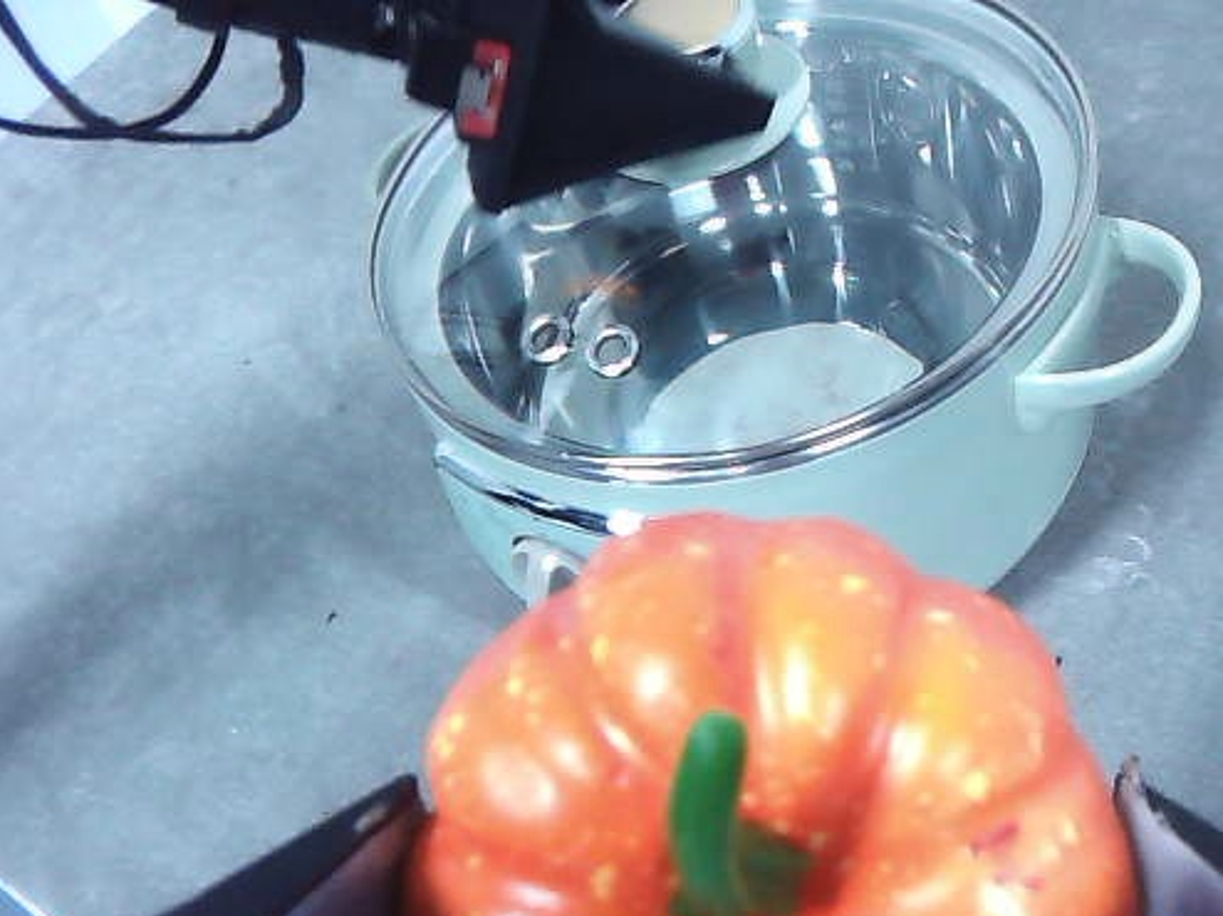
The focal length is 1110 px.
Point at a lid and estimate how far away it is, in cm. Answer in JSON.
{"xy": [776, 120], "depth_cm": 35.0}
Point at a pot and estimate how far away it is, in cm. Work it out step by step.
Pixel: (946, 471)
Edges: (375, 309), (1199, 282)
Span in the image = √((1199 - 375)² + (309 - 282)²) = 824 px
True span ≈ 26.9 cm
Depth = focal length · true span / span in the image = 1110 · 26.9 / 824 = 36.2 cm
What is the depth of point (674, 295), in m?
0.505
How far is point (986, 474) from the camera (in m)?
0.347
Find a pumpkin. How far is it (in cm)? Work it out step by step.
Pixel: (773, 842)
Edges: (417, 851), (1127, 851)
Span in the image = 1127 - 417 = 710 px
True span ≈ 6.6 cm
Depth = focal length · true span / span in the image = 1110 · 6.6 / 710 = 10.3 cm
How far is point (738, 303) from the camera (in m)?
0.513
